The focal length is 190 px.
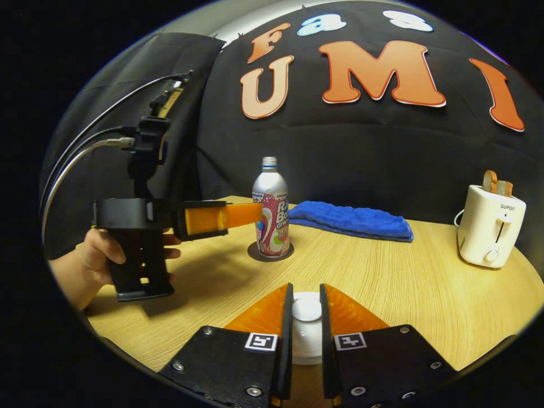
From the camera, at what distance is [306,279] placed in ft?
0.844

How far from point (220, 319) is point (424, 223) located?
0.581 metres

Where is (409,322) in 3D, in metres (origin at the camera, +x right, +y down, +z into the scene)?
(0.157, 0.167, 0.124)

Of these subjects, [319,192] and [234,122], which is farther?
[234,122]

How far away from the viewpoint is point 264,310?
104mm

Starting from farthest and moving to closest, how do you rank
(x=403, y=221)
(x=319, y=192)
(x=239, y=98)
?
(x=239, y=98)
(x=319, y=192)
(x=403, y=221)

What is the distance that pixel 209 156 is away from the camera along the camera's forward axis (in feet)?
3.105

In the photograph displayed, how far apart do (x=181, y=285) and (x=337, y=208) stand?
46.5cm

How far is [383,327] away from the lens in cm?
6.5

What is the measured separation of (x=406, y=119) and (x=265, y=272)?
21.35 inches

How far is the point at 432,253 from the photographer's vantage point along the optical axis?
0.255 m

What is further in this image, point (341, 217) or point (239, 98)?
point (239, 98)

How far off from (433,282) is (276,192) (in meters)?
0.319

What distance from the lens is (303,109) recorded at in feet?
1.768

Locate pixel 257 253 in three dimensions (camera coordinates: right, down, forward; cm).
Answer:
(-3.1, 11.2, 35.1)

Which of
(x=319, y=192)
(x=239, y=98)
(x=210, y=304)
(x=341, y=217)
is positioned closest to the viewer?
(x=210, y=304)

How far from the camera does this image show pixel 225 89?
29.84 inches

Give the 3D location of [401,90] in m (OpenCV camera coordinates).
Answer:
(0.330, -0.367, 0.303)

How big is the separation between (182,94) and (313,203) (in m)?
0.979

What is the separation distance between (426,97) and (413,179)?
28.2 centimetres

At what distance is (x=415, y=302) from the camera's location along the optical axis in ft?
0.504

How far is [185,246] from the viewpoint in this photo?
38.8cm

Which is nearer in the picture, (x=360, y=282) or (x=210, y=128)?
(x=360, y=282)
